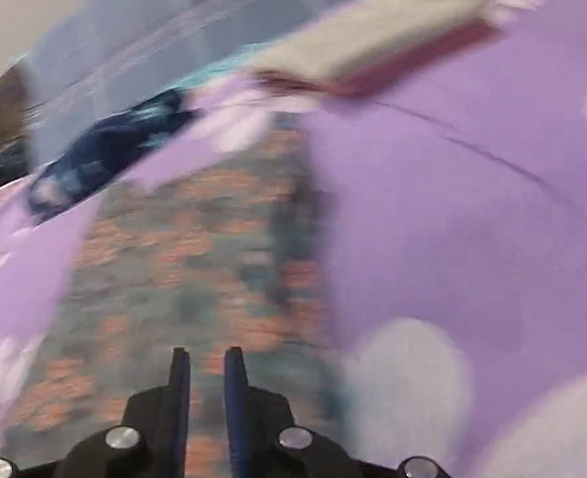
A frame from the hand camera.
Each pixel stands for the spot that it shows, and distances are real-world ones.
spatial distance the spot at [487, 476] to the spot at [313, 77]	0.297 metres.
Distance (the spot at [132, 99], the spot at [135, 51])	0.146 metres.
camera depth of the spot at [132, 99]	0.954 metres.
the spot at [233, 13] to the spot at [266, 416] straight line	1.027 metres.
